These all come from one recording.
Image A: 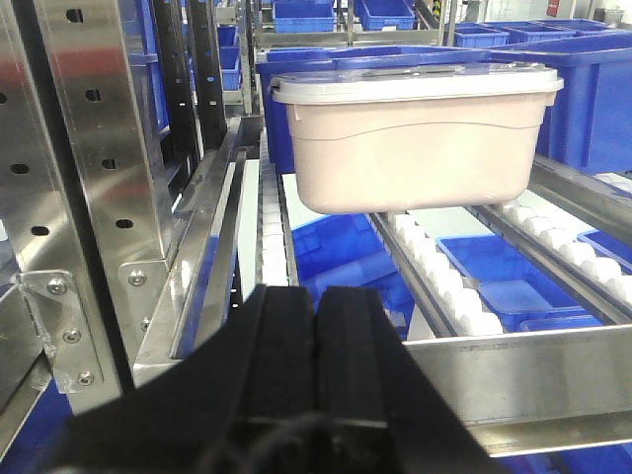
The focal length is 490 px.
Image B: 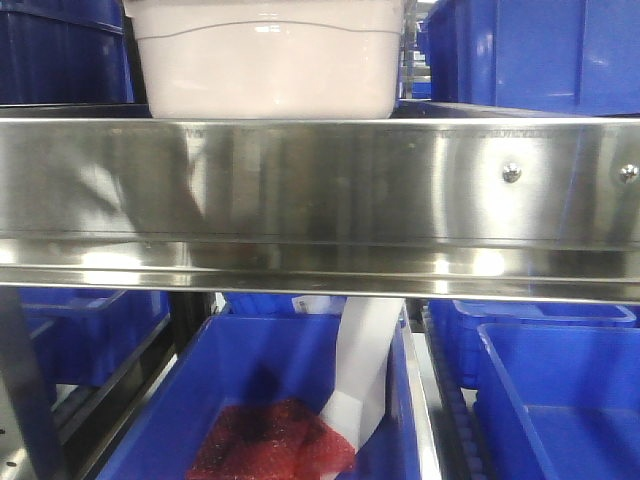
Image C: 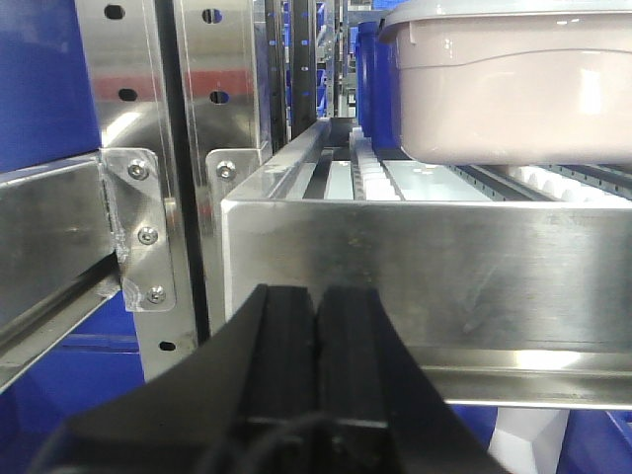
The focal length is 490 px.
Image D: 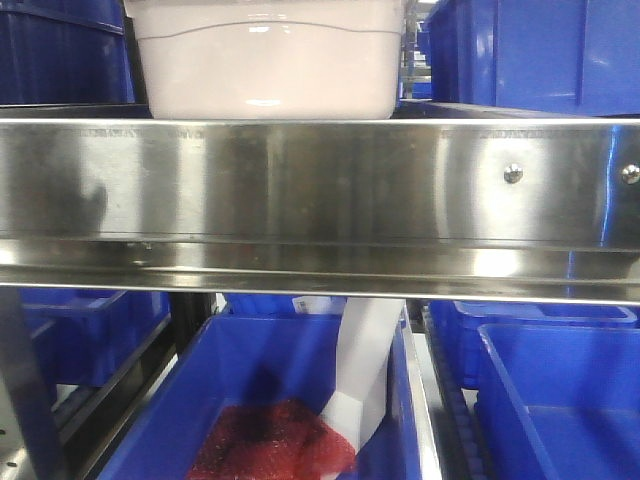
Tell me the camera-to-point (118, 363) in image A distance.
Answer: 41.6 centimeters
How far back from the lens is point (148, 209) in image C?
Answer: 33.3 centimeters
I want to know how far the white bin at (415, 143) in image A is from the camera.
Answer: 53.5 centimeters
